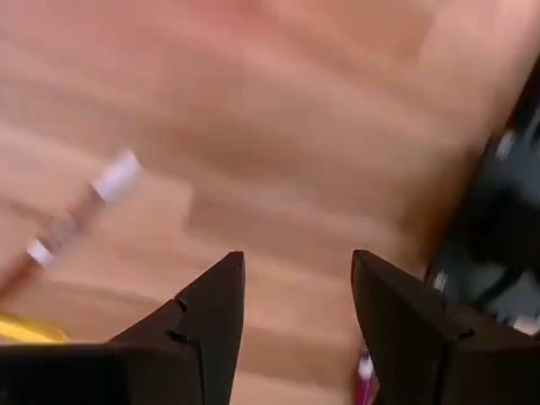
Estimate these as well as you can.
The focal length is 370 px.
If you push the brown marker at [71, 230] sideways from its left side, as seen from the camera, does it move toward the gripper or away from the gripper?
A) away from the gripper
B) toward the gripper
B) toward the gripper

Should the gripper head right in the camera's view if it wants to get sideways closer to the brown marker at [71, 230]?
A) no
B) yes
A) no

